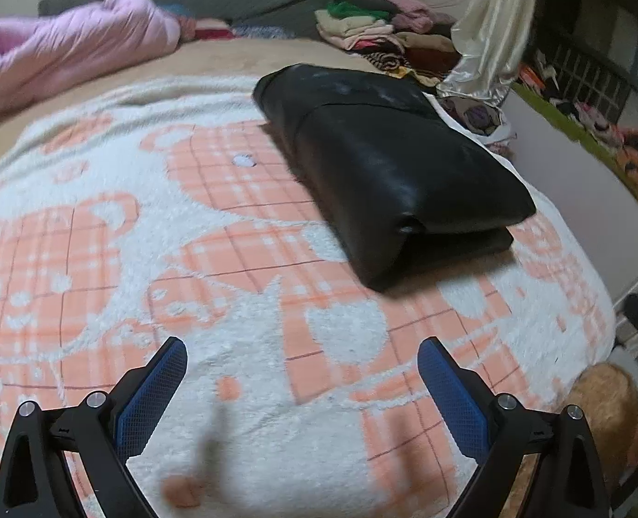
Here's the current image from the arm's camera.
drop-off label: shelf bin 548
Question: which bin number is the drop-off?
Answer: bin 548

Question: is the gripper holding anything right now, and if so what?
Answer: nothing, it's open and empty

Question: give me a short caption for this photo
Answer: an open gripper facing a folded black item on a peach and white blanket.

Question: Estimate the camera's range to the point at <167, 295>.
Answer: It's 180 millimeters away.

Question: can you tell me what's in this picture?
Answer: a folded black leather-like item lies on a white and peach patterned blanket, with two gripper fingers in front and piles of folded clothes behind.

